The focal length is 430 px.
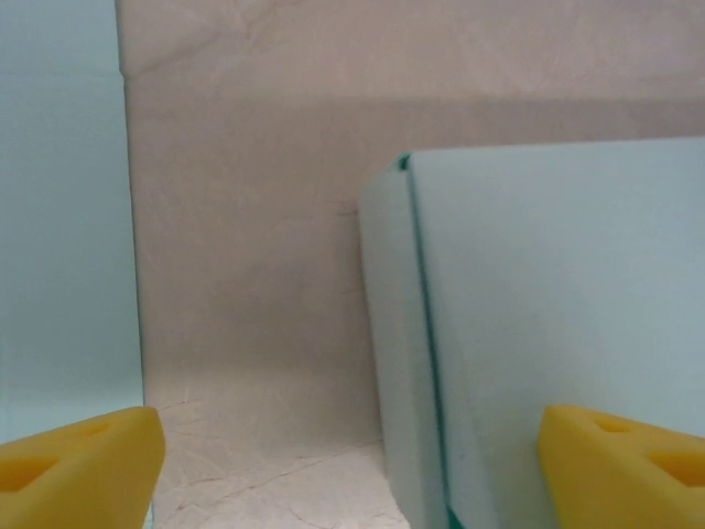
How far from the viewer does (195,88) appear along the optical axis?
0.15 m

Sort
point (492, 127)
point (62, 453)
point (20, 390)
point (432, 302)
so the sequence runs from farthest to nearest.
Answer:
1. point (492, 127)
2. point (20, 390)
3. point (432, 302)
4. point (62, 453)

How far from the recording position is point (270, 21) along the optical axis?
0.502 ft

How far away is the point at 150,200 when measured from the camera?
0.14 meters

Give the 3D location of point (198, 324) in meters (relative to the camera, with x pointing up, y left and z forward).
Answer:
(-0.019, 0.048, 0.142)

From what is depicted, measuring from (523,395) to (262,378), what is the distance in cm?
8.2

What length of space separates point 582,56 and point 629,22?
0.03 m

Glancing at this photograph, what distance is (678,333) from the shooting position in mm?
111

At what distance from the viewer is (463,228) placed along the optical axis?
112 millimetres

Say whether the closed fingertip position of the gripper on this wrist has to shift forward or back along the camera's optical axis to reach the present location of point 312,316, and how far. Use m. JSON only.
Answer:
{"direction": "forward", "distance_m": 0.056}

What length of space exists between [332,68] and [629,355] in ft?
0.43

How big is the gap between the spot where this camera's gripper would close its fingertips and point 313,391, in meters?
0.06

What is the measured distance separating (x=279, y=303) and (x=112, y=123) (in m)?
0.08

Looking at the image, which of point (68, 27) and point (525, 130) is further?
point (525, 130)

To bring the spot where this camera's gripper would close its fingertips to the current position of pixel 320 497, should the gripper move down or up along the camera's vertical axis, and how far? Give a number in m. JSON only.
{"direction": "down", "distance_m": 0.043}

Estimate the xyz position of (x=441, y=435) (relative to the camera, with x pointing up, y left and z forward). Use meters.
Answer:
(-0.043, -0.024, 0.109)

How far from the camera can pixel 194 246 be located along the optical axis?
14.3 cm

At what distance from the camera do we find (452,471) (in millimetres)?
105

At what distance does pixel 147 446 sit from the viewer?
87 mm

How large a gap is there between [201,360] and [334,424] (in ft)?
0.16

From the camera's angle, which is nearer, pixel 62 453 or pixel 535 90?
pixel 62 453

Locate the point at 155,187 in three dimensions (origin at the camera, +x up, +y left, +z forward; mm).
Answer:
(26, 63, 142)

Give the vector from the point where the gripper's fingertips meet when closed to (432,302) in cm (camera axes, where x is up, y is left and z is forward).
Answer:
(2.6, -2.1, 1.7)

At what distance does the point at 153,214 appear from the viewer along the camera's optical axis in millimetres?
141

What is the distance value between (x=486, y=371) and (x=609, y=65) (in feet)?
0.51

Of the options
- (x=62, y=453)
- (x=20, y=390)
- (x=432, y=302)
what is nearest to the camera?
(x=62, y=453)

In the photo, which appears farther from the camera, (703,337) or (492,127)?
(492,127)
